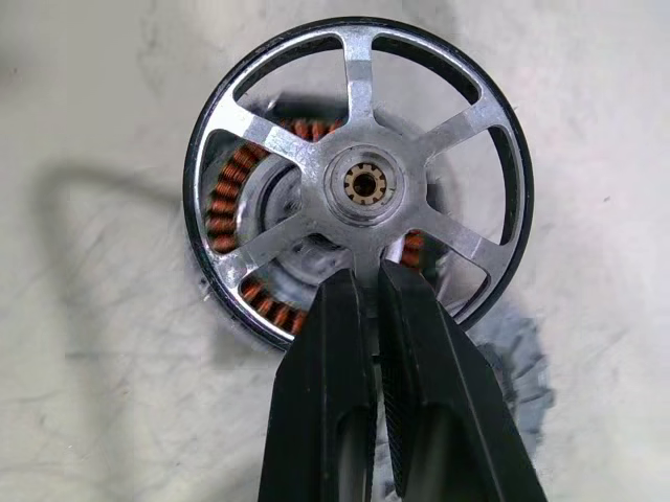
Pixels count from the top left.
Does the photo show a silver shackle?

No

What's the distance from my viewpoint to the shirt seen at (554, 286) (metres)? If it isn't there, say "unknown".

unknown

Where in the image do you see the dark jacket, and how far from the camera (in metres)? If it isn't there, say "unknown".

unknown

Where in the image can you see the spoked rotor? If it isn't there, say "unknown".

(362, 183)

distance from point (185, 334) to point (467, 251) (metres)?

0.094

